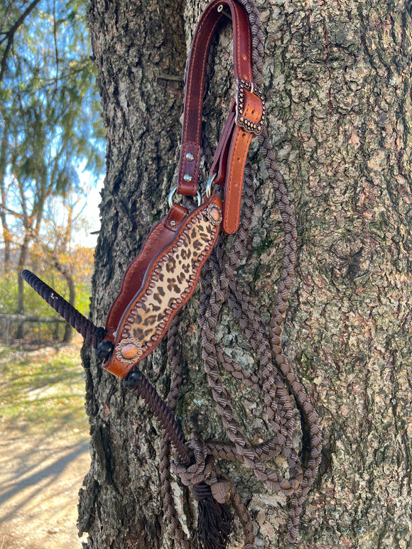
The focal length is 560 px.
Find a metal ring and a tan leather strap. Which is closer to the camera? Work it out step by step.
Metal ring: pixel (174, 193), depth ≈ 72.0 cm
Tan leather strap: pixel (159, 284), depth ≈ 59.8 cm
Depths: 59.8 < 72.0
Answer: tan leather strap
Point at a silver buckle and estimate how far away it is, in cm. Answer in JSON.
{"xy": [240, 105], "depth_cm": 61.5}
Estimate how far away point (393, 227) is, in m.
0.652
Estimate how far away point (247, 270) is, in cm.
66.4
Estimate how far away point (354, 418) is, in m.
0.636
